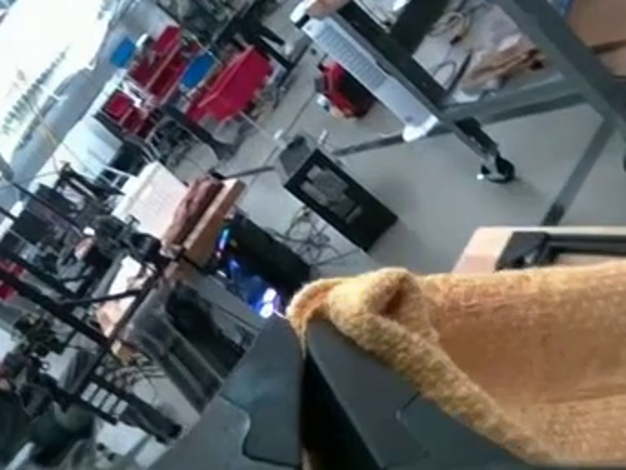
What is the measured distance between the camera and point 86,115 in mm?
4805

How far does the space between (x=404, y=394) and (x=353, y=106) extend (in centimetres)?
432.2

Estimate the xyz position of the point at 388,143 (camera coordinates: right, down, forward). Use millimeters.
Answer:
(437, -547, 3622)

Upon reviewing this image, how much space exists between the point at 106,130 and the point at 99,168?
329 millimetres

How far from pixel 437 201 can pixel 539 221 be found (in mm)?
659

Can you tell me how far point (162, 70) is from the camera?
4.978m

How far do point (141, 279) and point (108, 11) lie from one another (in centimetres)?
340.8

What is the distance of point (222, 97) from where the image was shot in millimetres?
4272

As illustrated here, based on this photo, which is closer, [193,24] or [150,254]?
[150,254]

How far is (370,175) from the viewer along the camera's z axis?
138.73 inches

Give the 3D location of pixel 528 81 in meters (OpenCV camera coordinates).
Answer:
(0.628, -0.452, 1.834)

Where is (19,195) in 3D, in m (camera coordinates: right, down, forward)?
(-2.432, -0.327, 4.647)

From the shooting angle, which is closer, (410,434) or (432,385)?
(410,434)

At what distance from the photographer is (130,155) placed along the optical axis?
495.1cm

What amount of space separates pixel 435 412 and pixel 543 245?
821 millimetres

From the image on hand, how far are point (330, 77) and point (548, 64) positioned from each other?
2675 millimetres

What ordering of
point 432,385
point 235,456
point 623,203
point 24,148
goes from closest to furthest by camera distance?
point 235,456, point 432,385, point 623,203, point 24,148

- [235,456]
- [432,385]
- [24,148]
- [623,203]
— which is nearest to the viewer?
[235,456]

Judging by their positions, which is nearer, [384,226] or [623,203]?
[623,203]

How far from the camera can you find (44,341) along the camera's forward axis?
8.045ft

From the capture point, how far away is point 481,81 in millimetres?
2020

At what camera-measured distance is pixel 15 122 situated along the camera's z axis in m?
4.593

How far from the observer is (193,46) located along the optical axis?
5052 mm
